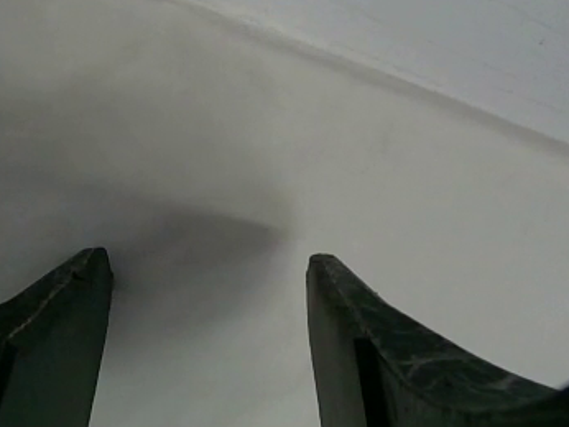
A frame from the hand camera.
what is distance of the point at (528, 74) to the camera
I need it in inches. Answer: 7.3 in from the camera.
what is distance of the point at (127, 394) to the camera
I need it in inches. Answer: 6.1 in from the camera.
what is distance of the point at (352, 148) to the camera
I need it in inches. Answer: 6.5 in from the camera.
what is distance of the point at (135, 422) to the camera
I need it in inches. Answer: 6.3 in from the camera.
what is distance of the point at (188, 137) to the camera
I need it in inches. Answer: 5.7 in from the camera.
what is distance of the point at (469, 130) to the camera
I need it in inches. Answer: 7.1 in from the camera.
